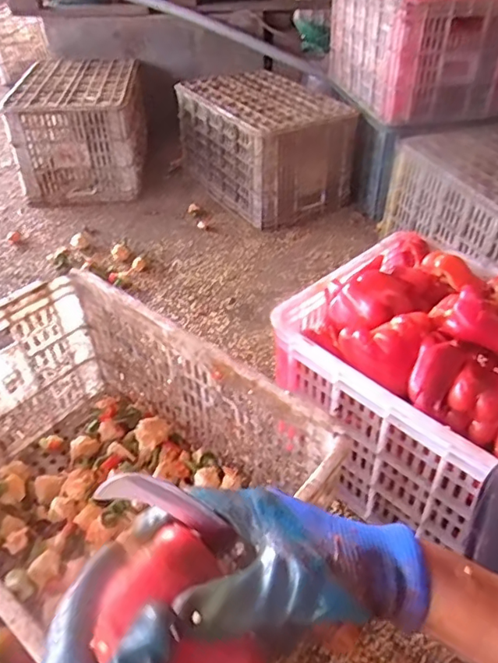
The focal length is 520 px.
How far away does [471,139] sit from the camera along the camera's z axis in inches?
48.05

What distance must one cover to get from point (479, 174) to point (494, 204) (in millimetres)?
126

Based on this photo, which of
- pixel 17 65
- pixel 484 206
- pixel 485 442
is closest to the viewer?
pixel 485 442

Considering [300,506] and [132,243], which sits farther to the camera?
[132,243]

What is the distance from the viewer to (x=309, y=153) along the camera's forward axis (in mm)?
1403

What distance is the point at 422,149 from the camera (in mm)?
1197

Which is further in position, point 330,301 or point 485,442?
point 330,301

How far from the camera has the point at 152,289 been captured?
1.263 meters

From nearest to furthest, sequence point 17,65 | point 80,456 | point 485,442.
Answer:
1. point 485,442
2. point 80,456
3. point 17,65

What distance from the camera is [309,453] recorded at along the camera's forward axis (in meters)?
0.654

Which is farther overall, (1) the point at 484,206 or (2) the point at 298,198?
(2) the point at 298,198

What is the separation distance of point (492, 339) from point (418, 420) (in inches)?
5.34

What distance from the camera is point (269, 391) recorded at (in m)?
0.638

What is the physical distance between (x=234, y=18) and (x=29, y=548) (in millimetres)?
1702

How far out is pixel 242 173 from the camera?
142.8 cm

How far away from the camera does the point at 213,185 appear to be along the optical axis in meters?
1.603

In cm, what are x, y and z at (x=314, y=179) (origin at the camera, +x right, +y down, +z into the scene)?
(18.5, -43.0, 145.7)

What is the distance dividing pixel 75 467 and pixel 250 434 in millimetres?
300

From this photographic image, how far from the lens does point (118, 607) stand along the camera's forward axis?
0.951 ft

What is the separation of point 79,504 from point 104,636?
542mm

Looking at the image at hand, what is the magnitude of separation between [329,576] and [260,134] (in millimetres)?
1187

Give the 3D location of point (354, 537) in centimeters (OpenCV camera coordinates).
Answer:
(6.1, 11.8, 30.4)

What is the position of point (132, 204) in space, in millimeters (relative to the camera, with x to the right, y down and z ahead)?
(-349, -383, 1573)
